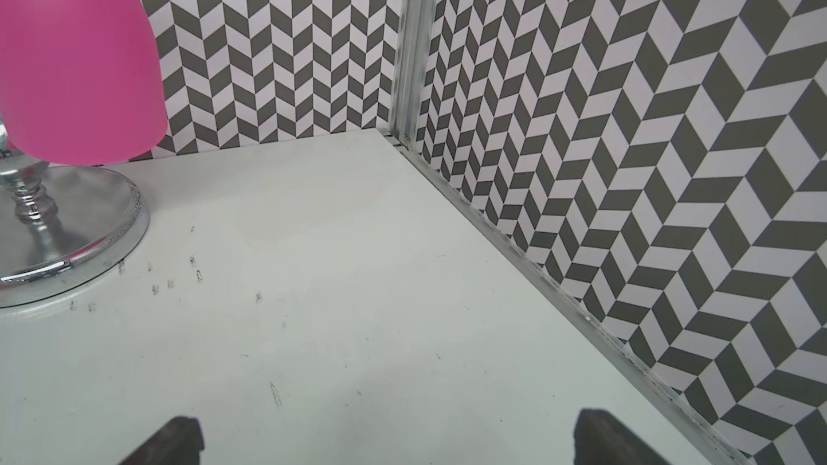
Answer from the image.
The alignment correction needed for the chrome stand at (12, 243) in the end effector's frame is 26.6 centimetres left and 6.3 centimetres down.
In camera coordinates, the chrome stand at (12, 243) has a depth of 28.5 centimetres.
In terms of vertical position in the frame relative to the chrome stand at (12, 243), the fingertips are further down.
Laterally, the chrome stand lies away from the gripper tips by 26.6 centimetres left.
